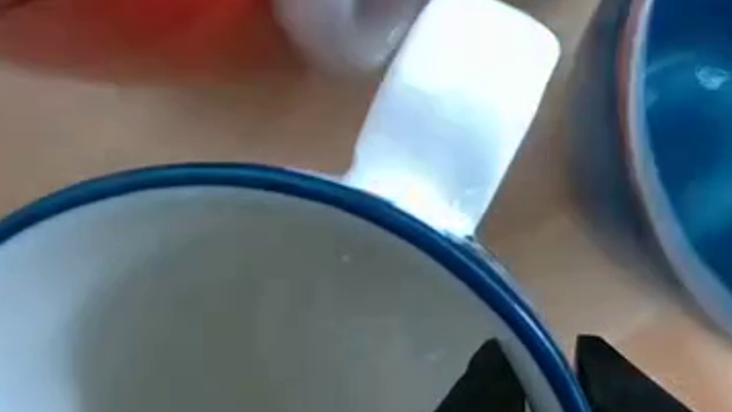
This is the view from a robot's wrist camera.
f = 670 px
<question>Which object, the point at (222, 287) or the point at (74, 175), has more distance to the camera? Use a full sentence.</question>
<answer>Of the point at (222, 287) and the point at (74, 175), the one sitting further away is the point at (74, 175).</answer>
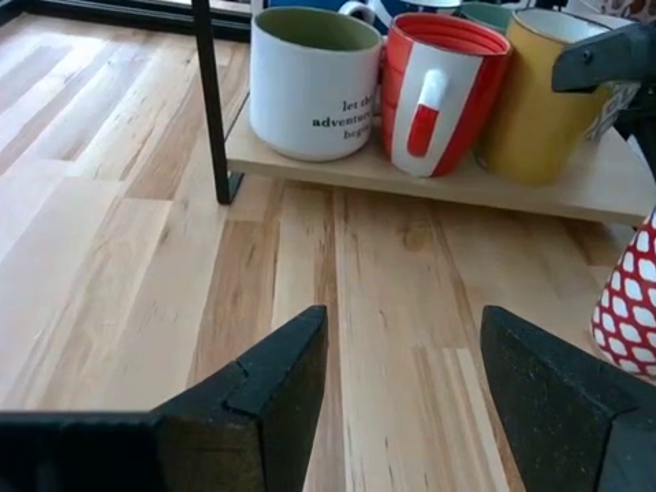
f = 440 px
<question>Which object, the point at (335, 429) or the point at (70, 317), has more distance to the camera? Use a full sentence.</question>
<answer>Of the point at (335, 429) and the point at (70, 317), the one sitting further away is the point at (70, 317).</answer>
